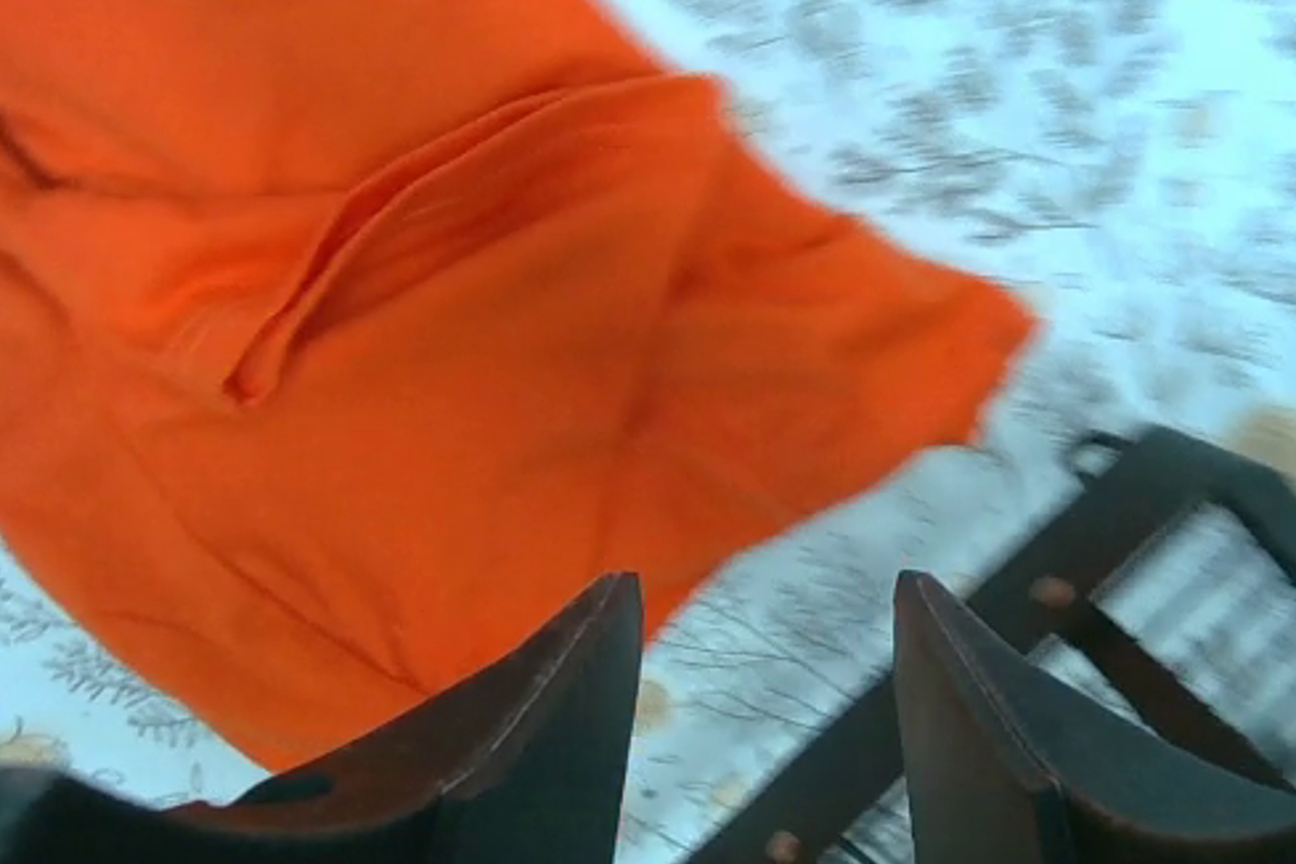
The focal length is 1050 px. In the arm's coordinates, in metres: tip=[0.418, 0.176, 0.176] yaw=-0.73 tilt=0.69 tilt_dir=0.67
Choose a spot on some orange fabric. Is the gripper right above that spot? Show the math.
Orange fabric: at (369, 311)
Going straight down, the gripper lands at: (700, 438)
Gap right in the picture ≈ -0.083 m
Gap up in the picture ≈ 0.034 m
Picture right, in the arm's axes = (cos(yaw), sin(yaw)) = (cos(-0.73), sin(-0.73)) = (0.745, -0.667)
Picture up, in the arm's axes = (-sin(yaw), cos(yaw)) = (0.667, 0.745)
Move = gap right × picture right + gap up × picture up = -0.083 × (0.745, -0.667) + 0.034 × (0.667, 0.745) = (-0.039, 0.081) m
Goal = tip + move = (0.418, 0.176) + (-0.039, 0.081) = (0.379, 0.257) m
Length of the move = √((-0.039)² + 0.081²) = 0.090 m
Lined up (within 0.02 m)? 0.090 ≥ 0.02, so no
